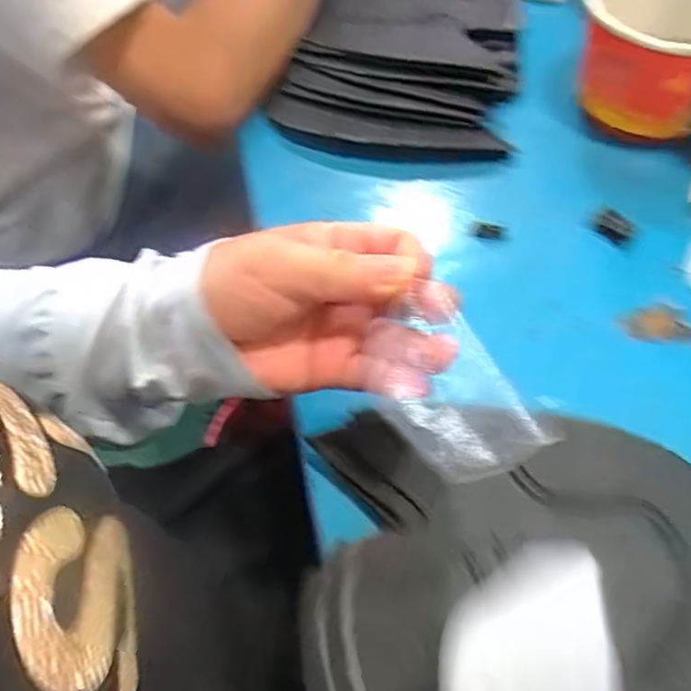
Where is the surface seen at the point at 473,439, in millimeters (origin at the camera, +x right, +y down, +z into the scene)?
(43, 31, 198)

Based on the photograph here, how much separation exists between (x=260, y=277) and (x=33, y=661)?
0.14 meters

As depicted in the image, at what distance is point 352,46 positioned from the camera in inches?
17.56

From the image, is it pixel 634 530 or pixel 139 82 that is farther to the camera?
pixel 139 82

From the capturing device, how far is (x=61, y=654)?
0.18m

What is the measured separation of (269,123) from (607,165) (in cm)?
24.7

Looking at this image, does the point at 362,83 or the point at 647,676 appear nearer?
the point at 647,676

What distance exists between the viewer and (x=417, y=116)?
0.42 metres

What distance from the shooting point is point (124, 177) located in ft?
2.06

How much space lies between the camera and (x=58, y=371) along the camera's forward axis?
0.30 meters

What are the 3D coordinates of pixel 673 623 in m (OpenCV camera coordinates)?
(0.137, 0.115, 0.247)

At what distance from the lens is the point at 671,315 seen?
344 millimetres

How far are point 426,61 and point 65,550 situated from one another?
0.38 metres

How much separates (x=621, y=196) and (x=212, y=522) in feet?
1.14

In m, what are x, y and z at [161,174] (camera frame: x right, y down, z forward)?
(-0.189, -0.178, 0.624)

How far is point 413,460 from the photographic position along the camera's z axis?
289mm

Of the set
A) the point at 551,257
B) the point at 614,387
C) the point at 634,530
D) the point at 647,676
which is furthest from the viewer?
the point at 551,257

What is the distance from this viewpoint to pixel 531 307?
0.36m

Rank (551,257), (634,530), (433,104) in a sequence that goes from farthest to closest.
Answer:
(433,104), (551,257), (634,530)

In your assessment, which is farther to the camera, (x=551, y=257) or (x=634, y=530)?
(x=551, y=257)

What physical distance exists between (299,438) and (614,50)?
1.034 ft

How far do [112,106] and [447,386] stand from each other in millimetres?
519

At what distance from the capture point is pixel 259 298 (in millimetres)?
241
